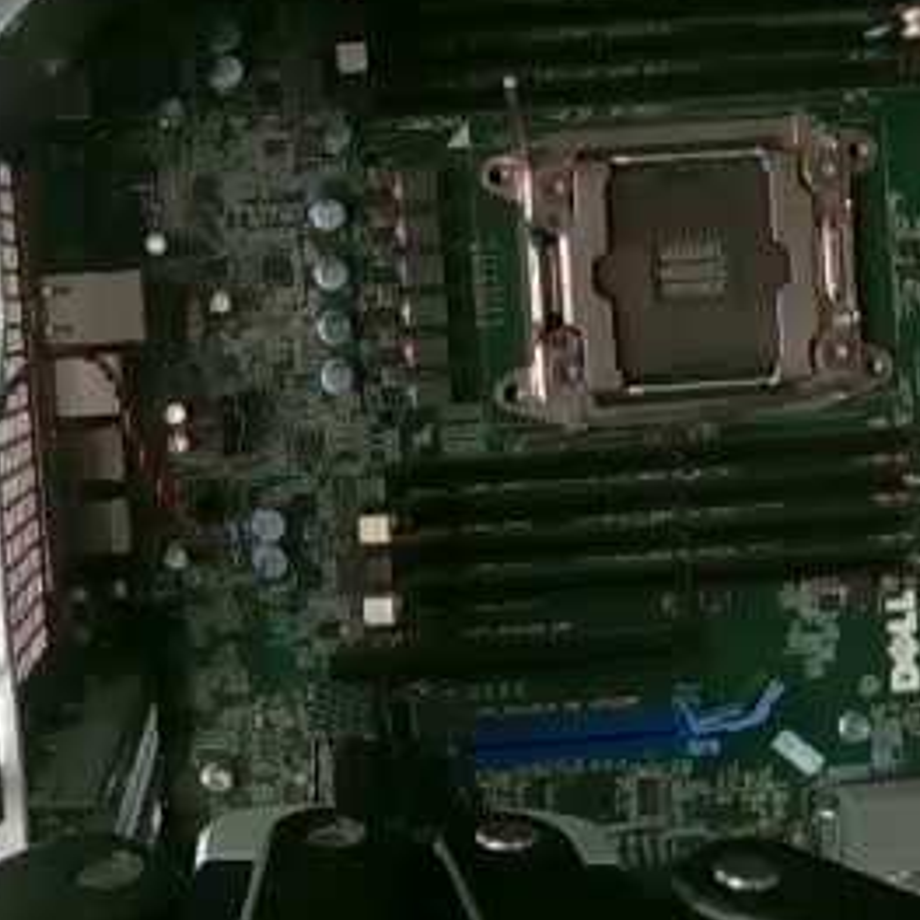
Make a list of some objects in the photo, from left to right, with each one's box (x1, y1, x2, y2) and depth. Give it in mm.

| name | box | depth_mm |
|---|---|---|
| black RAM slot | [325, 623, 700, 682] | 351 |
| black RAM slot | [378, 49, 906, 112] | 353 |
| black RAM slot | [378, 21, 861, 84] | 353 |
| black RAM slot | [392, 462, 899, 532] | 353 |
| blue expansion slot | [472, 679, 784, 770] | 348 |
| silver CPU socket | [483, 112, 892, 427] | 352 |

